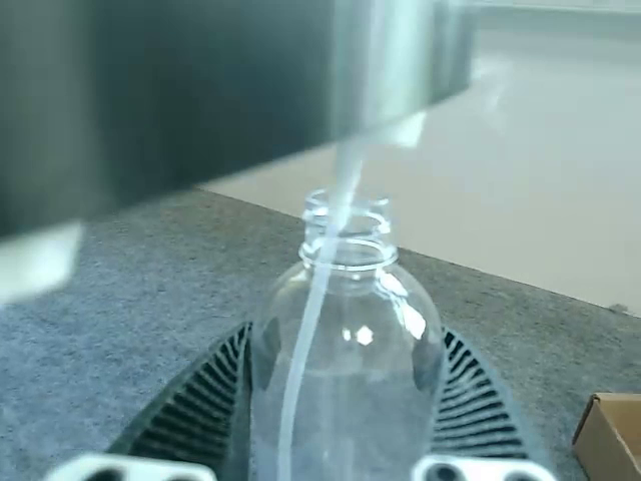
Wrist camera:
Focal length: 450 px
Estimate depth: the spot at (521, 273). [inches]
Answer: 17.0
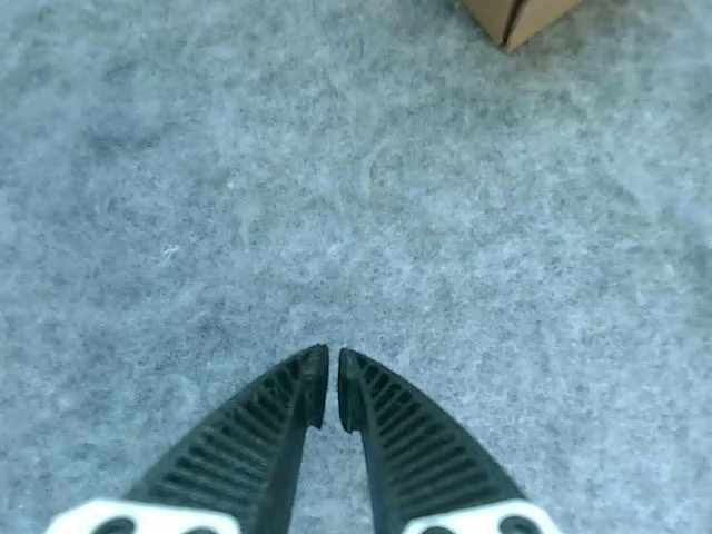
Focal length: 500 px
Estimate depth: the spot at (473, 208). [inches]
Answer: 5.6
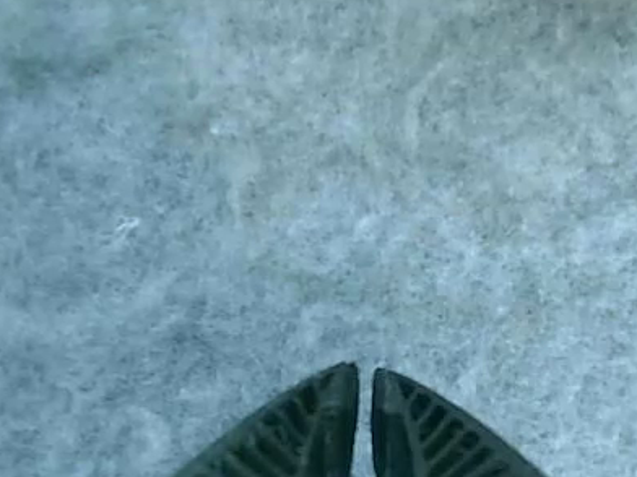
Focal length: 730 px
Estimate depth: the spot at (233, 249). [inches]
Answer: 5.8
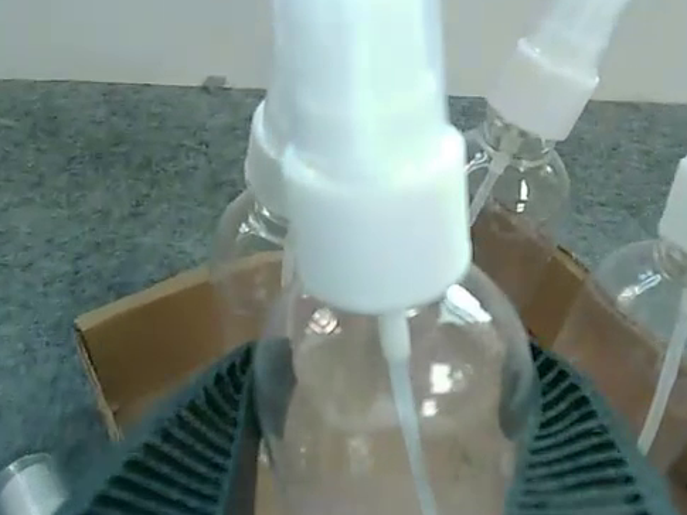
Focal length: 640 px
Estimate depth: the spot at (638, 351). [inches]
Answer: 5.8
